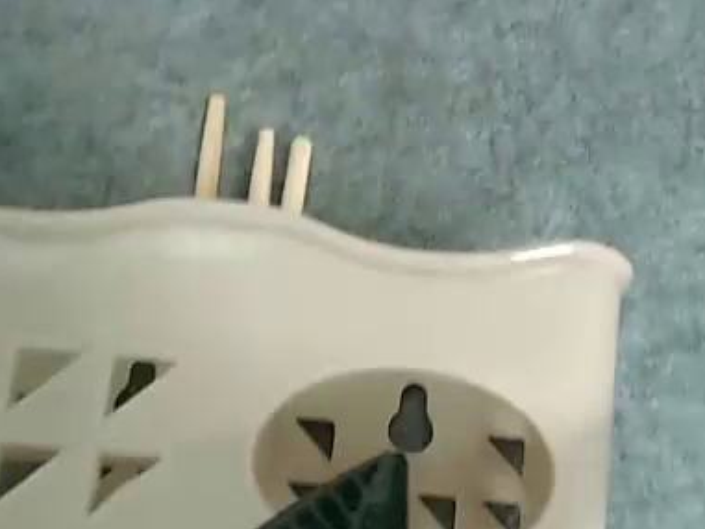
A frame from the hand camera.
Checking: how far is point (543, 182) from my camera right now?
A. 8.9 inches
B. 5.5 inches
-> A
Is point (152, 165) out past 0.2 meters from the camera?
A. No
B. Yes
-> B
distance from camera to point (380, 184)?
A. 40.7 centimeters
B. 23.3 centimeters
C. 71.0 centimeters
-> B
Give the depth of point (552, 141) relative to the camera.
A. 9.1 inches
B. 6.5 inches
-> A
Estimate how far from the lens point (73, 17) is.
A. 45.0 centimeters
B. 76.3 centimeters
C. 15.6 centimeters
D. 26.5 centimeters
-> D
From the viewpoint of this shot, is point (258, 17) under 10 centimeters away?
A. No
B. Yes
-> A
